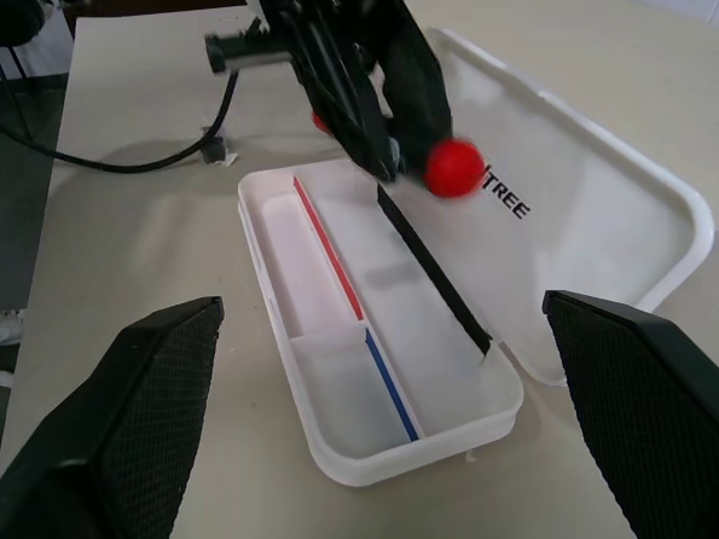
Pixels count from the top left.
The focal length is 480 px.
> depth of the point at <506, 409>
roughly 184 millimeters
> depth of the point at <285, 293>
roughly 240 millimeters
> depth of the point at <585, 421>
roughly 86 millimeters
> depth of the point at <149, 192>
roughly 314 millimeters
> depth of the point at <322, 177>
roughly 301 millimeters
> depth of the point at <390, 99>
roughly 190 millimeters
